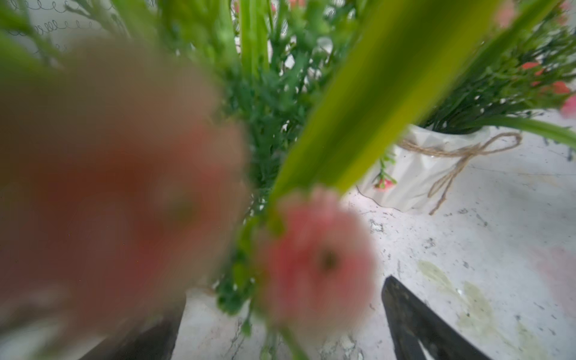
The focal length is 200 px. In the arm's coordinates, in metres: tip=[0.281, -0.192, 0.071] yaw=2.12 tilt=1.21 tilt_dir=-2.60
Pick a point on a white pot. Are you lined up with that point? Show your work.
White pot: at (417, 170)
Where the gripper would land if it went straight down: (282, 314)
Offset right in the image ≈ 0.099 m
Offset up in the image ≈ 0.077 m
Image right, in the arm's axes = (cos(yaw), sin(yaw)) = (cos(2.12), sin(2.12)) = (-0.522, 0.853)
Image up, in the arm's axes = (-sin(yaw), cos(yaw)) = (-0.853, -0.522)
Move = offset right * image right + offset up * image up = 0.099 * (-0.522, 0.853) + 0.077 * (-0.853, -0.522) = (-0.117, 0.044) m
Target = tip + move = (0.281, -0.192) + (-0.117, 0.044) = (0.164, -0.148) m
Distance to move = sqrt((-0.117)^2 + 0.044^2) = 0.125 m
Lined up (within 0.02 m)? 0.125 >= 0.02, so no
